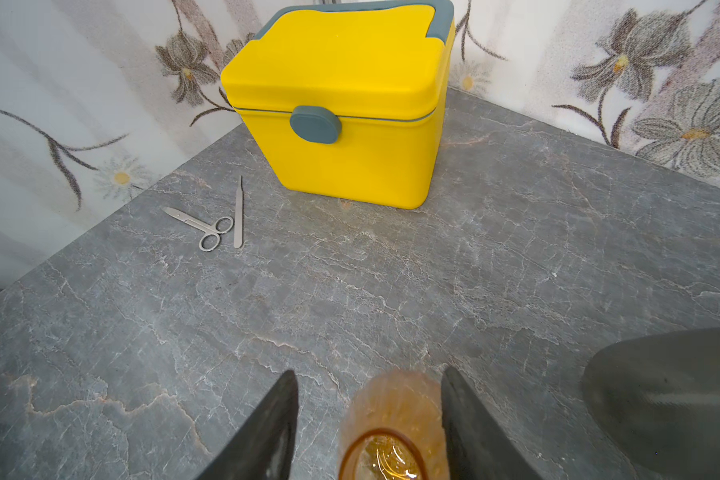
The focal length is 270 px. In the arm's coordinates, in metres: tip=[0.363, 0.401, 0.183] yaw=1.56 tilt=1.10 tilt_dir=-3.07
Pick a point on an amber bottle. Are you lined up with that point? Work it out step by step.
Amber bottle: at (389, 415)
Spot straight below the gripper: (396, 421)
Offset right in the picture: about -0.005 m
Offset up in the picture: about 0.004 m
Picture right, in the arm's axes = (cos(yaw), sin(yaw)) = (cos(1.56), sin(1.56)) = (0.011, 1.000)
Picture up, in the arm's axes = (-sin(yaw), cos(yaw)) = (-1.000, 0.011)
Move = offset right * picture right + offset up * picture up = -0.005 * (0.011, 1.000) + 0.004 * (-1.000, 0.011) = (-0.004, -0.005) m
Target = tip + move = (0.363, 0.401) + (-0.004, -0.005) = (0.359, 0.396) m
Distance to move = sqrt((-0.004)^2 + (-0.005)^2) = 0.006 m
Lined up (within 0.02 m)? 0.006 < 0.02, so yes
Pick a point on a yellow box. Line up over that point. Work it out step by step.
Yellow box: at (348, 125)
Spot straight below the gripper: (396, 421)
Offset right in the picture: about -0.024 m
Offset up in the picture: about 0.208 m
Picture right, in the arm's axes = (cos(yaw), sin(yaw)) = (cos(1.56), sin(1.56)) = (0.011, 1.000)
Picture up, in the arm's axes = (-sin(yaw), cos(yaw)) = (-1.000, 0.011)
Move = offset right * picture right + offset up * picture up = -0.024 * (0.011, 1.000) + 0.208 * (-1.000, 0.011) = (-0.208, -0.022) m
Target = tip + move = (0.363, 0.401) + (-0.208, -0.022) = (0.155, 0.379) m
Distance to move = sqrt((-0.208)^2 + (-0.022)^2) = 0.209 m
Already lined up (within 0.02 m)? 0.209 >= 0.02, so no
